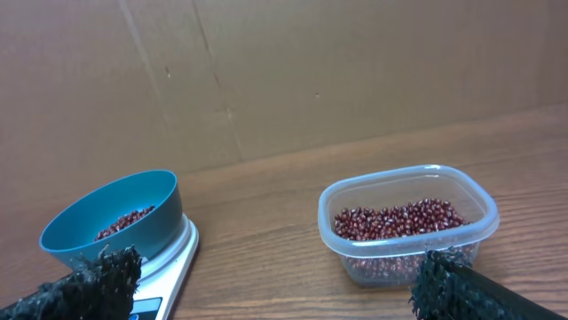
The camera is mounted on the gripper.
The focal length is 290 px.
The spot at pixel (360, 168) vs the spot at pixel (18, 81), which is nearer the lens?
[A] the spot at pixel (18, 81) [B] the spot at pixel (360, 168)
B
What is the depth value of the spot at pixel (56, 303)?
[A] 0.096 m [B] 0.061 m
B
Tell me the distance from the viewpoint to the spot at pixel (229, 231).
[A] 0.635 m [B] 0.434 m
B
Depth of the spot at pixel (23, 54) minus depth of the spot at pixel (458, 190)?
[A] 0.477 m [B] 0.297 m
B
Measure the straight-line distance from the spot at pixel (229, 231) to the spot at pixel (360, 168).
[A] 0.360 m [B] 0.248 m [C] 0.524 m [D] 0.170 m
B
